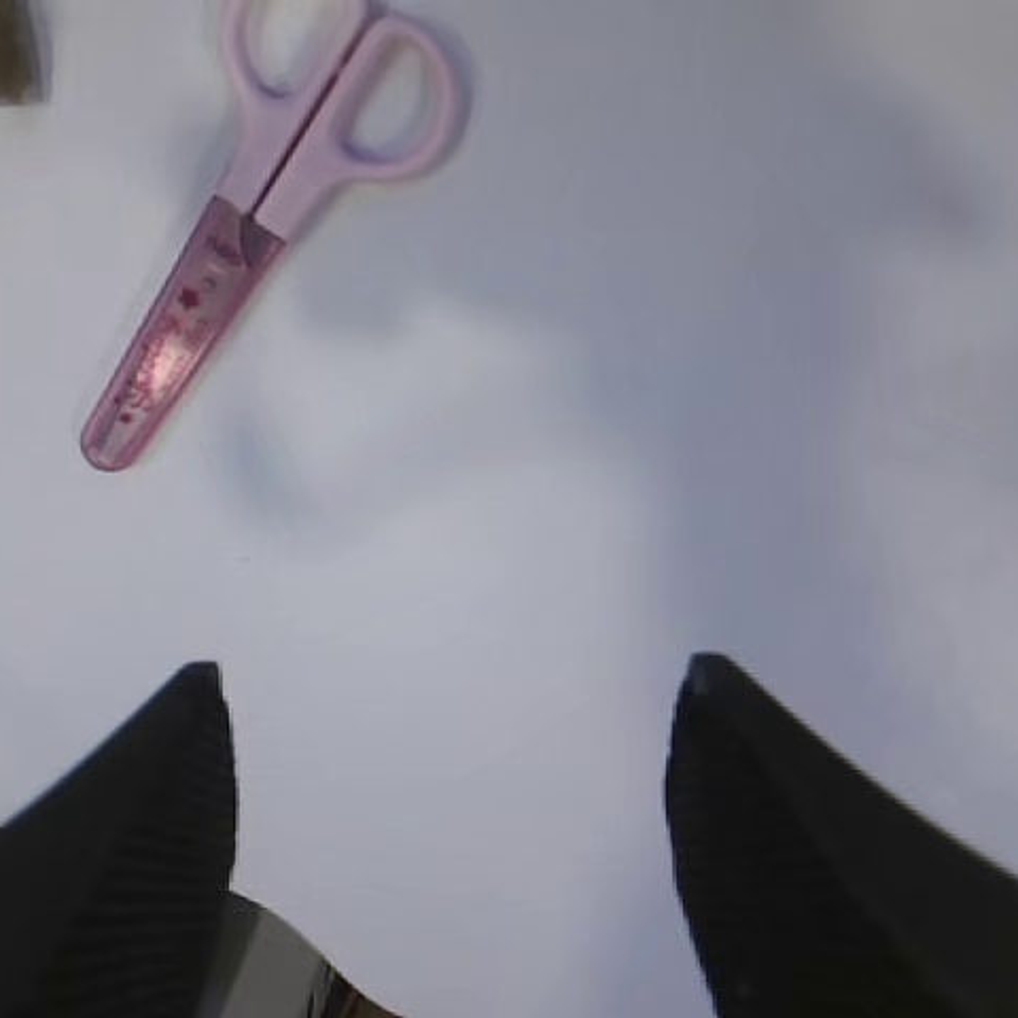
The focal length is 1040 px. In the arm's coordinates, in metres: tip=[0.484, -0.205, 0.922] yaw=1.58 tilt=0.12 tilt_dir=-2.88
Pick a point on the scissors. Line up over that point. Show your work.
Scissors: at (295, 153)
Going straight down, the gripper lands at: (454, 408)
Error right in the picture ≈ -0.034 m
Error up in the picture ≈ 0.057 m
Picture right, in the arm's axes = (cos(yaw), sin(yaw)) = (cos(1.58), sin(1.58)) = (-0.009, 1.000)
Picture up, in the arm's axes = (-sin(yaw), cos(yaw)) = (-1.000, -0.009)
Move = error right · picture right + error up · picture up = -0.034 · (-0.009, 1.000) + 0.057 · (-1.000, -0.009) = (-0.057, -0.035) m
New position = tip + move = (0.484, -0.205) + (-0.057, -0.035) = (0.427, -0.240) m
Distance to move = √((-0.057)² + (-0.035)²) = 0.067 m
Already lined up (within 0.02 m)? 0.067 ≥ 0.02, so no
